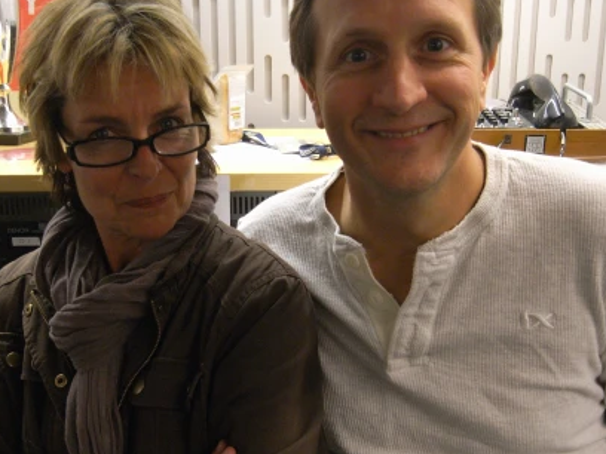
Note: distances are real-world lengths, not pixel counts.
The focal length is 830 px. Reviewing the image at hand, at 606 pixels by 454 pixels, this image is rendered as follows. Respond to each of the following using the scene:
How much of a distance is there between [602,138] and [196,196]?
75 cm

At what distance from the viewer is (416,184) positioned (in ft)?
3.28

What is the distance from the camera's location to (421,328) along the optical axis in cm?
104

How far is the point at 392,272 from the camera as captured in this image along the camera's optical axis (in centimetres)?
111

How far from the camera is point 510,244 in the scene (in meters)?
1.04

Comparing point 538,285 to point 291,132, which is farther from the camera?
point 291,132

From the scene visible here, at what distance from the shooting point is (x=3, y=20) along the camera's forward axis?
1507 mm

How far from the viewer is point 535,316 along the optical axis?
103 cm

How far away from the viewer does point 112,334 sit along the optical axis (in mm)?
982

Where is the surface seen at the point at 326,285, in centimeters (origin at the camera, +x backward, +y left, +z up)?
(-112, -3, -8)

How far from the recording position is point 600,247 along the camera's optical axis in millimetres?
1011

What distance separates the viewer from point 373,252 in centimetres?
112

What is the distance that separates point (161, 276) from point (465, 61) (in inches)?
17.8

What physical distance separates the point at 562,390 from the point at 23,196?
866mm

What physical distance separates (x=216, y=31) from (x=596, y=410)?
3.81 ft

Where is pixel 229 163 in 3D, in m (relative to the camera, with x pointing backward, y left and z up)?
(-1.39, 0.12, 0.11)

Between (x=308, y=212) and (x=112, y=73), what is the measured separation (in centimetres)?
36

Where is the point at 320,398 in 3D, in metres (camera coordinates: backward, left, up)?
(-1.03, -0.02, -0.22)

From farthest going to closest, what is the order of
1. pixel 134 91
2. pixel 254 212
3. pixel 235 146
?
pixel 235 146
pixel 254 212
pixel 134 91

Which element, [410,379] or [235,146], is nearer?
[410,379]

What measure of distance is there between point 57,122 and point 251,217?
0.33 m

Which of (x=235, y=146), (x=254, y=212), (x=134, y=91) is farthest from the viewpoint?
(x=235, y=146)

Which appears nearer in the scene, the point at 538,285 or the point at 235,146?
the point at 538,285
